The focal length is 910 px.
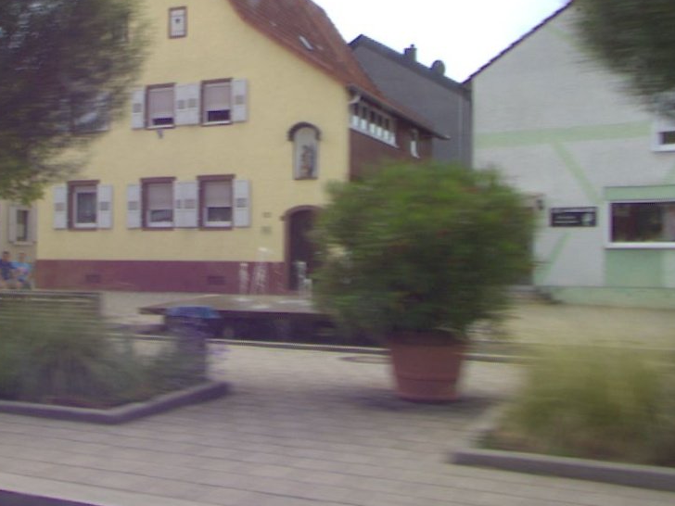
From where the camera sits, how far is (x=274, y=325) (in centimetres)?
1482

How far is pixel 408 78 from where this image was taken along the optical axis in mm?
42926

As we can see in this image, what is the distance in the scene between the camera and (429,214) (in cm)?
777

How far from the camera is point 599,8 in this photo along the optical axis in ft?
19.6

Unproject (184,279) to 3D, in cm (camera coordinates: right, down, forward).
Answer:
(-476, 81, 2788)

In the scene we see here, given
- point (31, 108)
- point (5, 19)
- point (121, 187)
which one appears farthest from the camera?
point (121, 187)

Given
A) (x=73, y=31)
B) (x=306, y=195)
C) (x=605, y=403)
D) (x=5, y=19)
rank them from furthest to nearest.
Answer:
(x=306, y=195) > (x=73, y=31) > (x=5, y=19) > (x=605, y=403)

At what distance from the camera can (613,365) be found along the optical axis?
591 cm

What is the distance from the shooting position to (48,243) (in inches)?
1158

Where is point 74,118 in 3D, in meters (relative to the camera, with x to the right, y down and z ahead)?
(-2.22, -1.10, 7.47)

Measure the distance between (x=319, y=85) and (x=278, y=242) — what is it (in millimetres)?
4504

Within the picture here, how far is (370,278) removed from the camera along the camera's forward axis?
7.88 metres

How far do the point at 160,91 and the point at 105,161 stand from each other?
287 centimetres

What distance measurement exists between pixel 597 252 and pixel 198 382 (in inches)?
753

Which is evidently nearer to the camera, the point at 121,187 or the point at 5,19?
the point at 5,19

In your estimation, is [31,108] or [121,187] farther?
[121,187]

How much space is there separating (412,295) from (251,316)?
6861 millimetres

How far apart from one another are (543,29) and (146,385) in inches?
836

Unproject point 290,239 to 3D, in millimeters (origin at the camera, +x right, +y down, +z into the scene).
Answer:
(-1433, -391, 26976)

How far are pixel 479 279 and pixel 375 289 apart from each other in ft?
2.72

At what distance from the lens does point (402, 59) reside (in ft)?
141

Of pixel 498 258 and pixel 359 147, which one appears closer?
pixel 498 258

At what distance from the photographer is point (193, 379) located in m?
7.80
